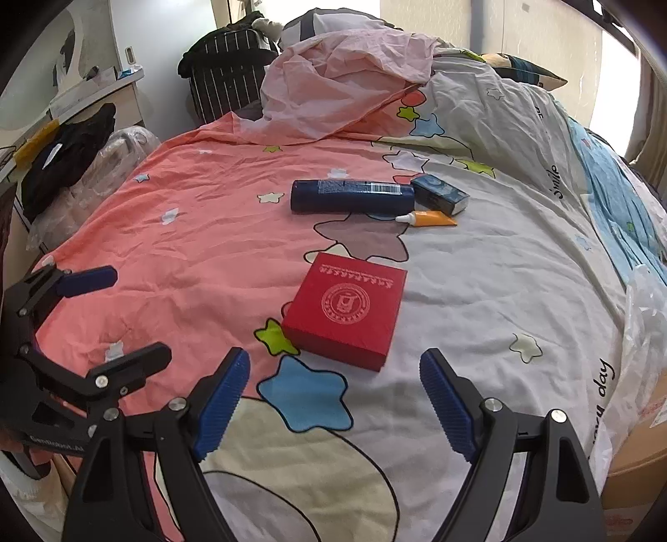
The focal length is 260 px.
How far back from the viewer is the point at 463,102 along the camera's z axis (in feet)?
1.053

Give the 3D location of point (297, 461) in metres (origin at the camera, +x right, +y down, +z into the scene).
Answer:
(-0.024, 0.113, 0.135)

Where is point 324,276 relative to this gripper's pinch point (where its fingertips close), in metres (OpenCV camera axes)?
(-0.008, -0.043, 0.051)

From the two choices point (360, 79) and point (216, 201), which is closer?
point (216, 201)

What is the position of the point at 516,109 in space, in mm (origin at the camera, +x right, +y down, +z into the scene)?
(321, -308, 283)

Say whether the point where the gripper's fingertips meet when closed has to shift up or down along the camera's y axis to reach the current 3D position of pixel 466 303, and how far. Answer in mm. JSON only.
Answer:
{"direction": "up", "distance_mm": 21}

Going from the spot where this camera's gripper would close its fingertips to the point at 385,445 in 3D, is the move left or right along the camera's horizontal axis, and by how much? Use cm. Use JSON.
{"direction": "right", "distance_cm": 3.2}

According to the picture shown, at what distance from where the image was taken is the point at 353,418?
153mm

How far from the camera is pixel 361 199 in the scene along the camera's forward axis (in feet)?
0.842

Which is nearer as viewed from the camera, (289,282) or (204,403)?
(204,403)

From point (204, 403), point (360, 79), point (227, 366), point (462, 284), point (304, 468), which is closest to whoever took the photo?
point (204, 403)

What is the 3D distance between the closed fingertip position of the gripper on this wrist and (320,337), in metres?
0.027

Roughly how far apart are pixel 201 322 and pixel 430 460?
206mm

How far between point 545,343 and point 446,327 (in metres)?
0.100

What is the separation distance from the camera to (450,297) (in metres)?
0.201

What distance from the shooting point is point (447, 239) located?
244 millimetres

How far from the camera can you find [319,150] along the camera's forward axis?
374mm

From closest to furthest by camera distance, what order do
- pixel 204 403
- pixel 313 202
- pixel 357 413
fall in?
pixel 204 403 → pixel 357 413 → pixel 313 202

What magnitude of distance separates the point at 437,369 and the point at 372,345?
0.056m

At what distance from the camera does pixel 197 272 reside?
0.226 m

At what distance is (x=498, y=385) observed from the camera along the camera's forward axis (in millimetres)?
146

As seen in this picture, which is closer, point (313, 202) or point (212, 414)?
point (212, 414)

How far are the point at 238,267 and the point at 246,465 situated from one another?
0.560 ft

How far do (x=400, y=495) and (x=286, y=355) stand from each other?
0.419ft

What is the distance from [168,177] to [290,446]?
445 millimetres

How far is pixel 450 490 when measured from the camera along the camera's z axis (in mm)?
113

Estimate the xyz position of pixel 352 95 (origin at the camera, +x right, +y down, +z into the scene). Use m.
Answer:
(0.032, -0.331, 0.359)
